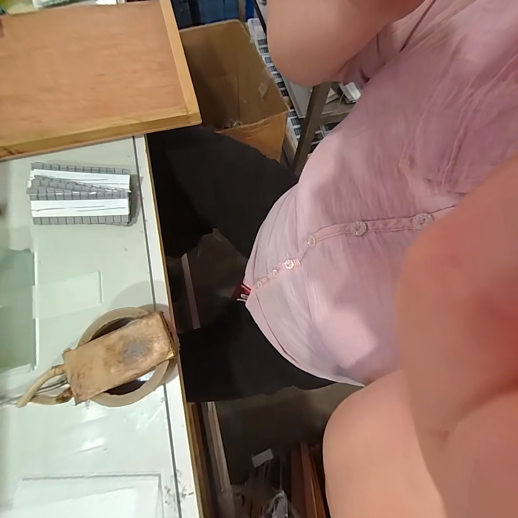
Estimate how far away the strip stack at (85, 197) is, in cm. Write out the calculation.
Opposite edges: (27, 193), (131, 195)
Actual size ≈ 14.2 cm
Apparent size = √((131 - 27)² + (195 - 193)²) = 104 px
Focal length ≈ 240 px
Depth = focal length · actual size / apparent size = 240 · 14.2 / 104 = 32.8 cm
